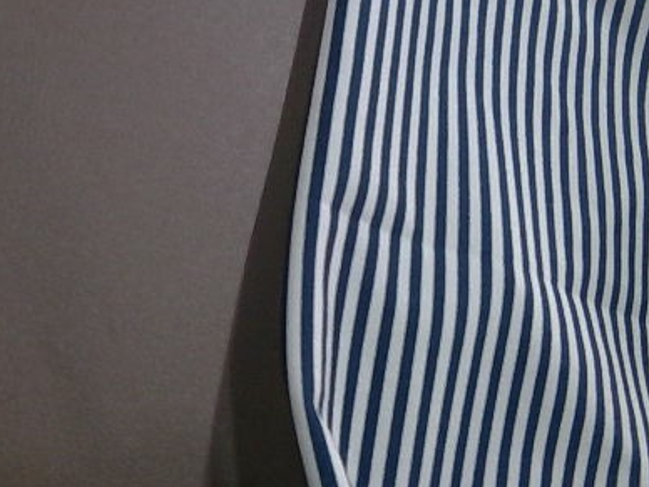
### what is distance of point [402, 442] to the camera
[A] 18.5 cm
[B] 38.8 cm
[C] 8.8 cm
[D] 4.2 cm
A

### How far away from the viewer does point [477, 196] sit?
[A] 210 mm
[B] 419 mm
A

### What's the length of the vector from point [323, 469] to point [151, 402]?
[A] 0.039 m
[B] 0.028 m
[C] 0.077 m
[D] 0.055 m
A

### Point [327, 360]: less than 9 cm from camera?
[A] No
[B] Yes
A

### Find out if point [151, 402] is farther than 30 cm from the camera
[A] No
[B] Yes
A

